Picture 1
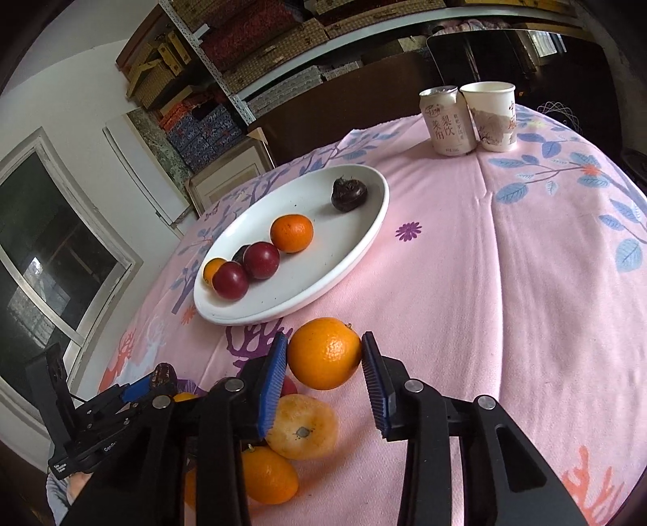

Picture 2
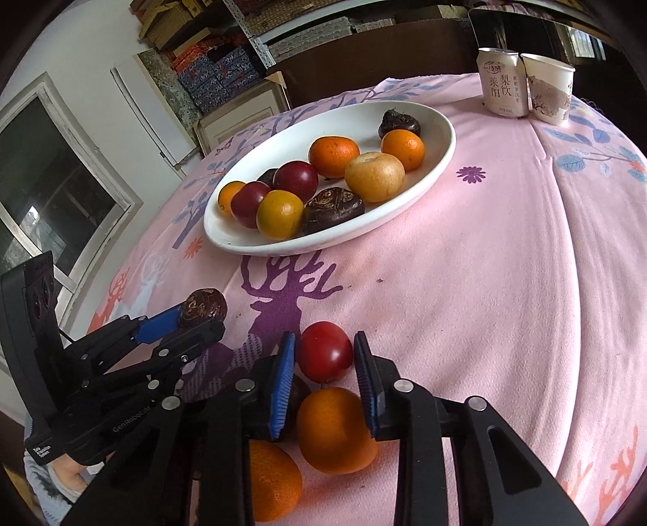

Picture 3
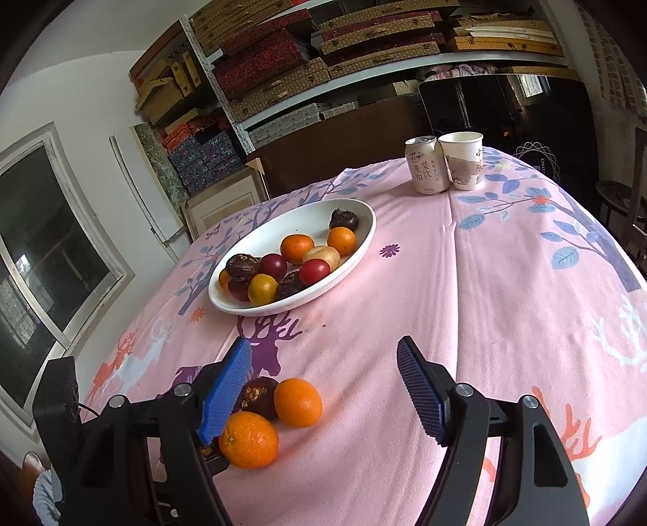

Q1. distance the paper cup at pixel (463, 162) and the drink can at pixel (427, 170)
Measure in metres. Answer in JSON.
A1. {"result_m": 0.062}

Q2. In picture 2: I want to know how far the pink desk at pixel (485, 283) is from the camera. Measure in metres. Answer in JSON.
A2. {"result_m": 0.119}

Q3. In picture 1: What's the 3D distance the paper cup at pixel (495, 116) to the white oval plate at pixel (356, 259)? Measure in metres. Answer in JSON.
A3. {"result_m": 0.244}

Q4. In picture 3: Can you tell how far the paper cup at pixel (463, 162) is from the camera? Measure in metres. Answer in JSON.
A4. {"result_m": 0.302}

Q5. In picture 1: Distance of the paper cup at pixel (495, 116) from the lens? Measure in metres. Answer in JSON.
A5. {"result_m": 0.192}

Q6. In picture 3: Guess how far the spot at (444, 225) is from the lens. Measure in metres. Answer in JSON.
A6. {"result_m": 0.291}

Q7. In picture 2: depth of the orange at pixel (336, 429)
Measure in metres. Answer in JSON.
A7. {"result_m": 0.083}

